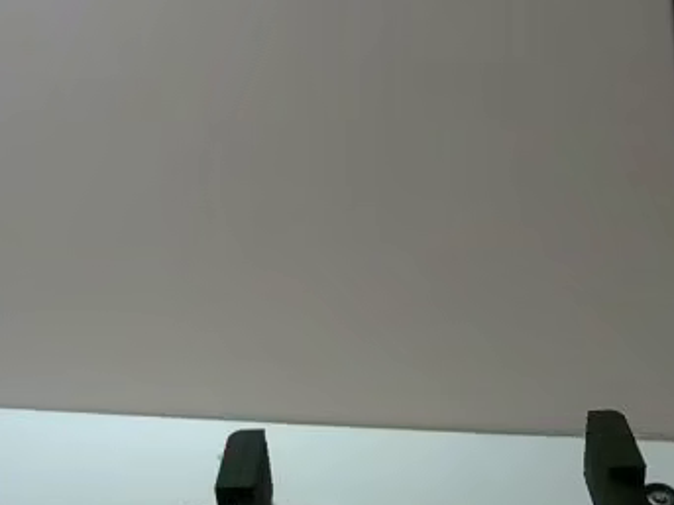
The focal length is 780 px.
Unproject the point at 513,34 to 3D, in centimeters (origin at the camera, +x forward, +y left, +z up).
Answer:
(45.4, -10.7, 13.2)

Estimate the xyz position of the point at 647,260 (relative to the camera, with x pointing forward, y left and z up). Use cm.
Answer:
(47.6, -19.7, -0.5)

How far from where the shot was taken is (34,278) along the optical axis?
712mm

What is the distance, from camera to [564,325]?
1.702 feet

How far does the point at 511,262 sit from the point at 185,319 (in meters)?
0.286

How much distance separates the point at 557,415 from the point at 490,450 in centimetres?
5.4

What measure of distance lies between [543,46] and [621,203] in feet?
0.359

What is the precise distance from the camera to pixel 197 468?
62.6 cm

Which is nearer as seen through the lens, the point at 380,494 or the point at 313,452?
the point at 380,494

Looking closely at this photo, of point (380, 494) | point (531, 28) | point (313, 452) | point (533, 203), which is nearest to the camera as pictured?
point (531, 28)

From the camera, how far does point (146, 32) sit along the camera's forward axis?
561 mm

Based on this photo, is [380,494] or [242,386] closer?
[380,494]

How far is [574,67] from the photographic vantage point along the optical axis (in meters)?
0.447

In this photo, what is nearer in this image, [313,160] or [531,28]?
[531,28]

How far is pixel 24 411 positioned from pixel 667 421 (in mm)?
591

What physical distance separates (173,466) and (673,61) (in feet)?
1.554

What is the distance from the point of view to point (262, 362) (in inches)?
25.40

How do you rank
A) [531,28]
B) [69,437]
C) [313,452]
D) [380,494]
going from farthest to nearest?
[69,437], [313,452], [380,494], [531,28]

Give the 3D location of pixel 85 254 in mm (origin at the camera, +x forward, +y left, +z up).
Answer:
(676, 211, -1)

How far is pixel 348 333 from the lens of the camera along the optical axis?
1.959ft

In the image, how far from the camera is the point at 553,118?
464 millimetres

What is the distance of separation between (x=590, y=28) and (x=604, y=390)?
0.247m

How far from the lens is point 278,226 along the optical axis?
0.585m
